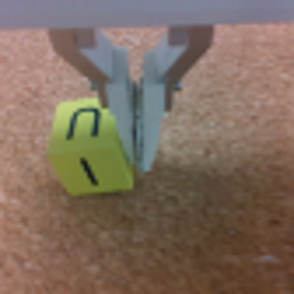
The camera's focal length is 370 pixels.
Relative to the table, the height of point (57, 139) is 1.5 inches.
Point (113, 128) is 1.6 inches above the table.
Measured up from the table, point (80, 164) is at 1.1 inches.
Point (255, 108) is 0.0 inches above the table.
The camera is 6.4 inches above the table.
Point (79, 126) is 1.6 inches above the table.
